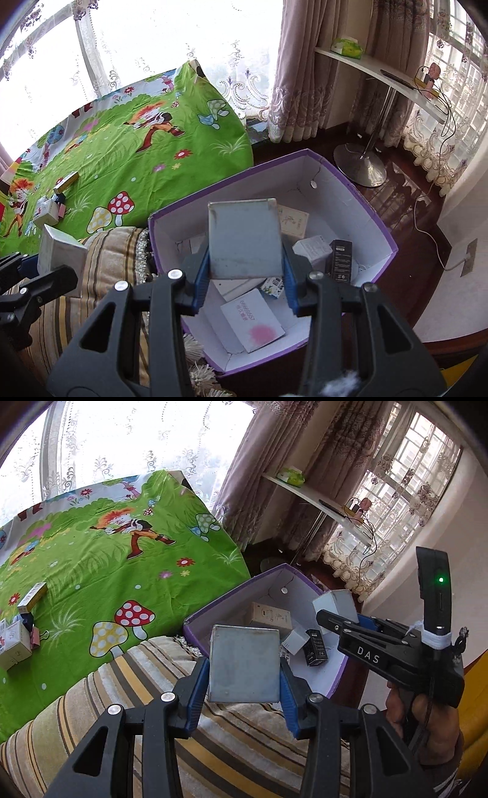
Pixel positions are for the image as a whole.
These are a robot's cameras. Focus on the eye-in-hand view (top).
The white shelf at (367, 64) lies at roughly 60 centimeters from the camera.
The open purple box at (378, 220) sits 24 centimeters from the camera.
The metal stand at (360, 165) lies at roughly 113 centimeters from the camera.
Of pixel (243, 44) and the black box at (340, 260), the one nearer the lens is the black box at (340, 260).
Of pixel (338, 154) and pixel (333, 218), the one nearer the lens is pixel (333, 218).
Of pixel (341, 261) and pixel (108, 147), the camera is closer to pixel (341, 261).
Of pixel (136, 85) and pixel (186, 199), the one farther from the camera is pixel (136, 85).
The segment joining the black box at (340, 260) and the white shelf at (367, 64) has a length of 89 centimeters.
